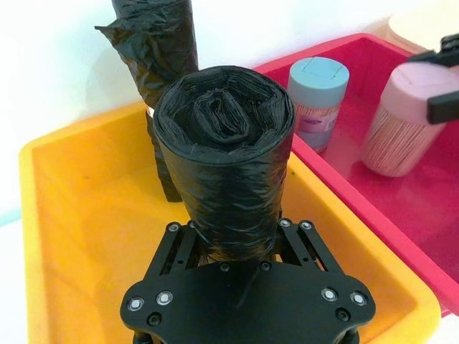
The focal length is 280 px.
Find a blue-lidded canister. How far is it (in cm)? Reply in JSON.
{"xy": [318, 80], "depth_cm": 23.5}
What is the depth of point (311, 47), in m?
0.310
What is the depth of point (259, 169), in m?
0.090
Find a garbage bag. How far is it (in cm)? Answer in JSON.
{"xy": [224, 120], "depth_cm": 10.8}
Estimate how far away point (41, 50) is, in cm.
18.9
